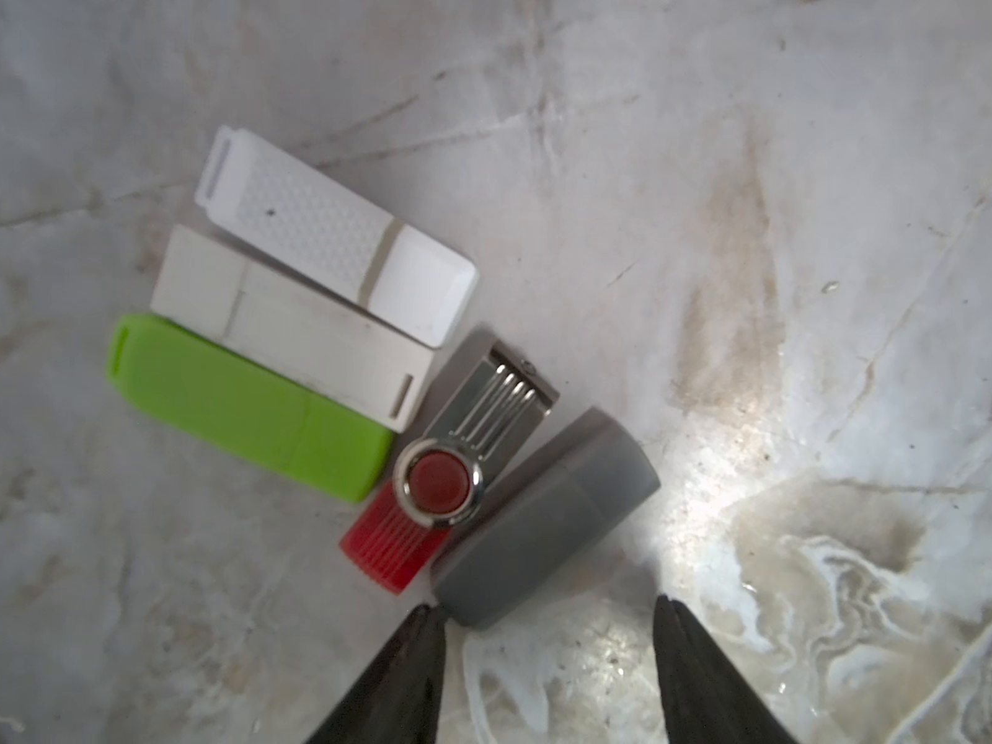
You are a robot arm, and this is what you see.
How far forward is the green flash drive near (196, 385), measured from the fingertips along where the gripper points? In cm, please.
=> 0.7
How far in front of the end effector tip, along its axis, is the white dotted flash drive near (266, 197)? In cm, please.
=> 1.7
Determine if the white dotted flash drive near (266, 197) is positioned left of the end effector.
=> yes
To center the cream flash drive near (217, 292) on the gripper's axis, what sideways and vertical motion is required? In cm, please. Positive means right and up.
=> (-6.0, 6.8)
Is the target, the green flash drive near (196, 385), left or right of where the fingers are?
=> left
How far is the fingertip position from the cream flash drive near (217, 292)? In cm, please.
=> 9.1
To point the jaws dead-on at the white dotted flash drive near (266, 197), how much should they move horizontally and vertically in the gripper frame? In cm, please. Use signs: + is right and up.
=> (-5.0, 8.2)
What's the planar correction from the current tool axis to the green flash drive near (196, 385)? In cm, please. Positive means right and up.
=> (-6.6, 5.2)
